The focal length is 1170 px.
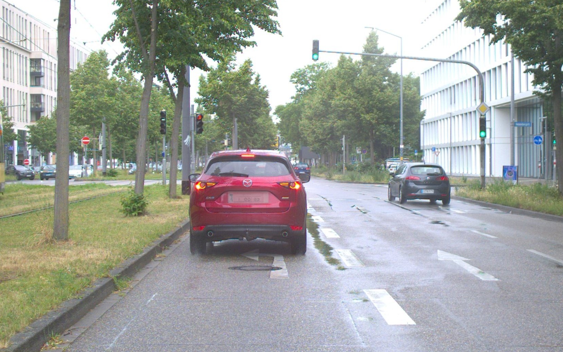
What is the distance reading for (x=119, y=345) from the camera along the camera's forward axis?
9424 millimetres

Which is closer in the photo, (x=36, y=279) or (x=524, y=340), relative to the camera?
(x=524, y=340)

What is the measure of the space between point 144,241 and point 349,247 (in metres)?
3.58

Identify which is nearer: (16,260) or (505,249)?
(16,260)

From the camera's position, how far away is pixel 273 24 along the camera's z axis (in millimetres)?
37152

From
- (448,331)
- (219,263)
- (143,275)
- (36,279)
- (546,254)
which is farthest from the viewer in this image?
(546,254)

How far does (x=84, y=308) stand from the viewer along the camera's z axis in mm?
10874

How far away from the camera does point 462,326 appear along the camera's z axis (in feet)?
35.2

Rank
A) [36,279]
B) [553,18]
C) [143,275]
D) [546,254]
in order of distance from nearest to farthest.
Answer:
[36,279], [143,275], [546,254], [553,18]

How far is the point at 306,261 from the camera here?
17.6 meters

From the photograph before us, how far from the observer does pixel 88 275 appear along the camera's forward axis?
13.3 metres

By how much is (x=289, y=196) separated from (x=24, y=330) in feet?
28.5

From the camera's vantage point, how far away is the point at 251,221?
56.9ft

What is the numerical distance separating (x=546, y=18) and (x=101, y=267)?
24227 mm

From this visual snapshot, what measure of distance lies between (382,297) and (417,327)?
251 cm

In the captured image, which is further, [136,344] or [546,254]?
[546,254]

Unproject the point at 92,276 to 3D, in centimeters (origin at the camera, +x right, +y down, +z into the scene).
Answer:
(-213, 112, 1323)

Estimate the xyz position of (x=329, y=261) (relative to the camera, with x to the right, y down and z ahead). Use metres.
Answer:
(0.70, 1.25, 17.15)

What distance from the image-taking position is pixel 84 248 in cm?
1686

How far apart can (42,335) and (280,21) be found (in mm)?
28667

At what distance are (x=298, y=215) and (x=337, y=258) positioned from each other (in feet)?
2.84

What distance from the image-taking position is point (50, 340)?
9123mm

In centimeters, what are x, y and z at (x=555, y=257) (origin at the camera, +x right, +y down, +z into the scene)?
(424, 125, 1813)
